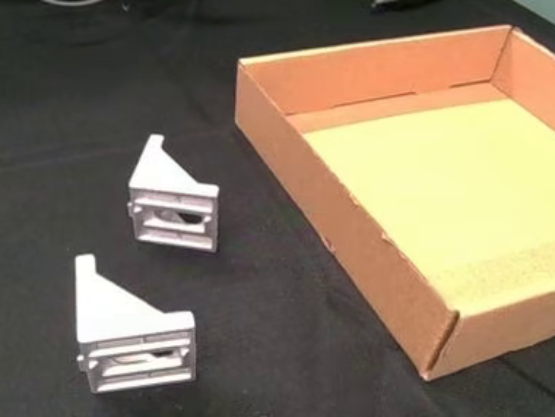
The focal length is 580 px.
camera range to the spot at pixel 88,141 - 0.33 meters
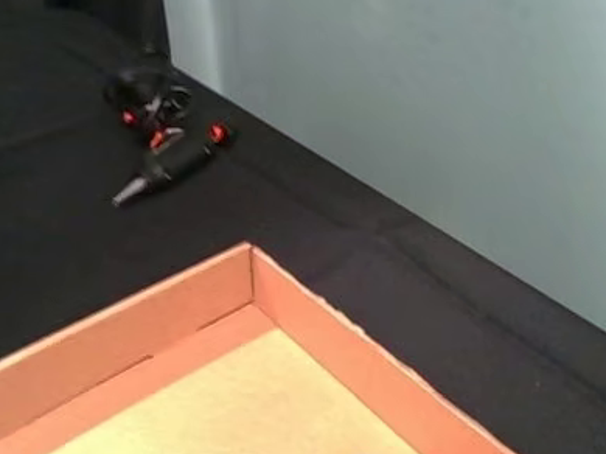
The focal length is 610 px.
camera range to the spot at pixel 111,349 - 0.28 meters
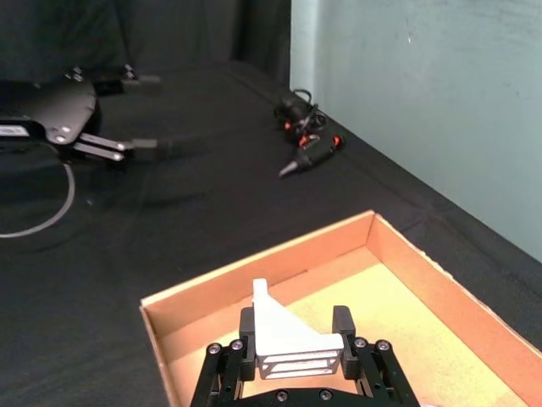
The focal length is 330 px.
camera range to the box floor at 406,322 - 0.25 meters
